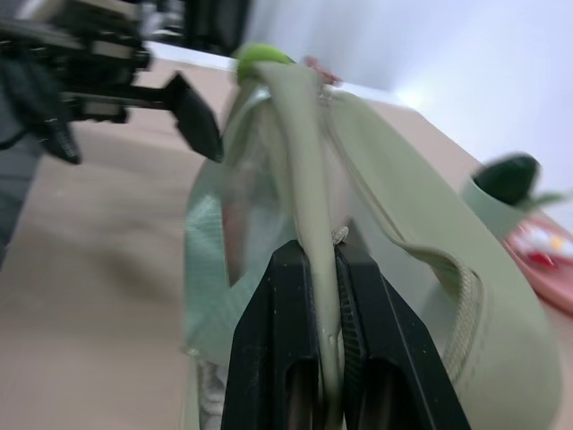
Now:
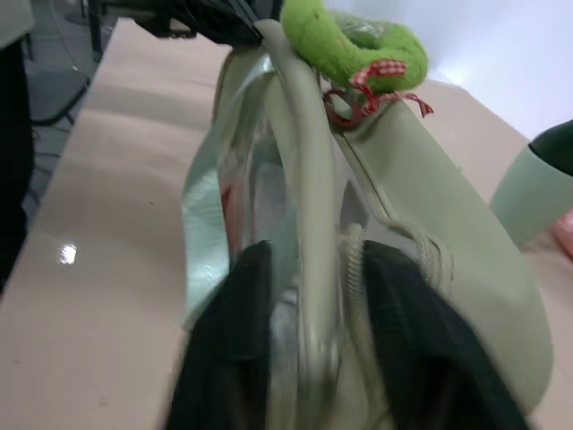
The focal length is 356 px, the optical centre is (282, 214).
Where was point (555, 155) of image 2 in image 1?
[496, 188]
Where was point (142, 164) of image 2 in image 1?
[112, 204]
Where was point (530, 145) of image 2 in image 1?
[476, 177]
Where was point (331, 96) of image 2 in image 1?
hidden
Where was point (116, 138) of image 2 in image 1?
[84, 177]
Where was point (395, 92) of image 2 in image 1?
moved
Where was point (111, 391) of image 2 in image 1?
out of view
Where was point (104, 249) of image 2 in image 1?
[77, 297]
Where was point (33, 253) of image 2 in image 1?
[3, 306]
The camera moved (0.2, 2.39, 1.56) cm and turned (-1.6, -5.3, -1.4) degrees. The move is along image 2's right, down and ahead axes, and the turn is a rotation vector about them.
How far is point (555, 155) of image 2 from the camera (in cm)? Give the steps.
Match in image 1: (496, 188)
Lens distortion: small
Corrected for the turn = (496, 188) rotated by (1.6, 5.3, 1.4) degrees = (545, 182)
Disparity in y = 182 − 155 = 27 px
Pixels from centre = 182 − 214 = -32 px
Depth = (focal length × move down − pixels from centre × move ahead) ÷ disparity = (356 × 2.39 − (-32) × 1.56) ÷ 27 = (850.84 − (-49.92)) ÷ 27 = 900.76 ÷ 27 = 33.4 cm
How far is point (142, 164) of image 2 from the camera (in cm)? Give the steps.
Match in image 1: (112, 204)
Lens distortion: small
Corrected for the turn = (112, 204) rotated by (1.6, 5.3, 1.4) degrees = (151, 191)
Disparity in y = 191 − 164 = 27 px
Pixels from centre = 191 − 214 = -23 px
Depth = (focal length × move down − pixels from centre × move ahead) ÷ disparity = (356 × 2.39 − (-23) × 1.56) ÷ 27 = (850.84 − (-35.88)) ÷ 27 = 886.72 ÷ 27 = 32.8 cm
